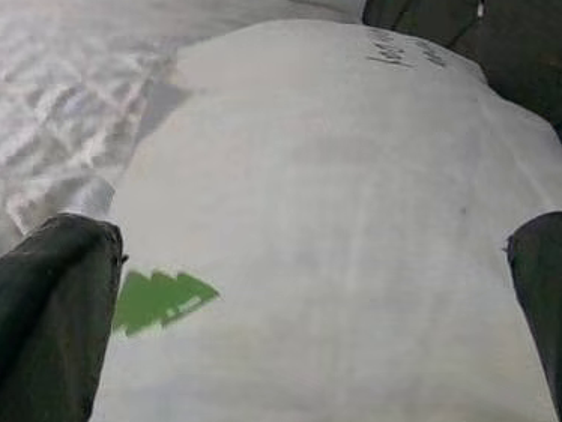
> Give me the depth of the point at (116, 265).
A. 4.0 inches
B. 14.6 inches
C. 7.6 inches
A
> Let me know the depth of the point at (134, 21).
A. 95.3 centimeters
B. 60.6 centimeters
A
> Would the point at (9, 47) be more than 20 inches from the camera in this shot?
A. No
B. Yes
B
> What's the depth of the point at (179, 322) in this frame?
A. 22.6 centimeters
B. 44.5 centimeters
A
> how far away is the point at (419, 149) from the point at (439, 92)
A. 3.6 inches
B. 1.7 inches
A
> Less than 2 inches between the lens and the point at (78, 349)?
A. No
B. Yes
A
